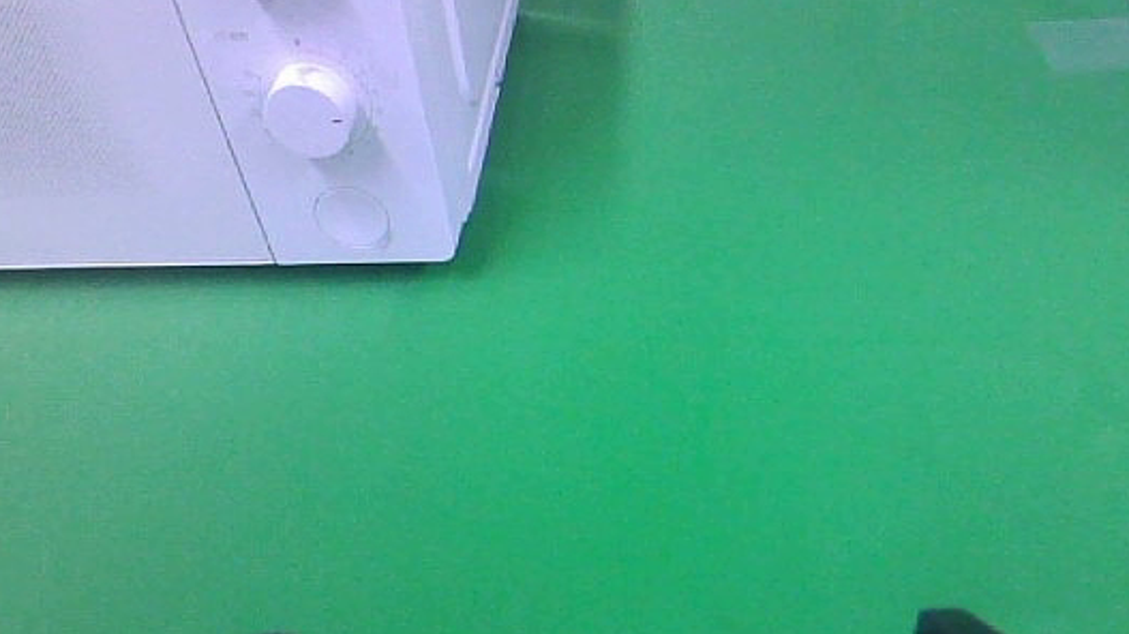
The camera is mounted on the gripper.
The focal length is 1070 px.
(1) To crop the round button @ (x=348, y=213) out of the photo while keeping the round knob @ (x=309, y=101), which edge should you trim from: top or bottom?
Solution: bottom
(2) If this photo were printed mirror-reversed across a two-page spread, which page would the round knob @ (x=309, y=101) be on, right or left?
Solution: right
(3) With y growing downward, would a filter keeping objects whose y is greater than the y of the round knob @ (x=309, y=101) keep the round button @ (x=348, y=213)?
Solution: yes
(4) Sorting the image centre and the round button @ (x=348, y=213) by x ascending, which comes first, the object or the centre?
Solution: the object
